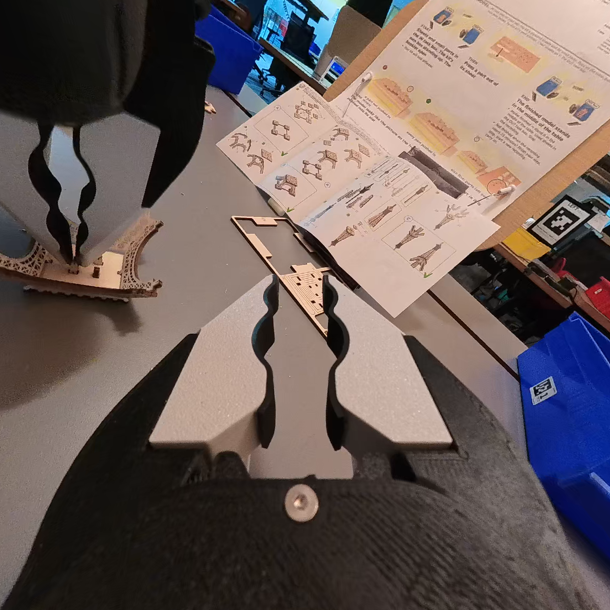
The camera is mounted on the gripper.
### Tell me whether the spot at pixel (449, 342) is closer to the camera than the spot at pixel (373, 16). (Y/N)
Y

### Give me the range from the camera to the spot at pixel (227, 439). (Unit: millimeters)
65 mm

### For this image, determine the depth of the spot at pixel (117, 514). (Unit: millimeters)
51 mm

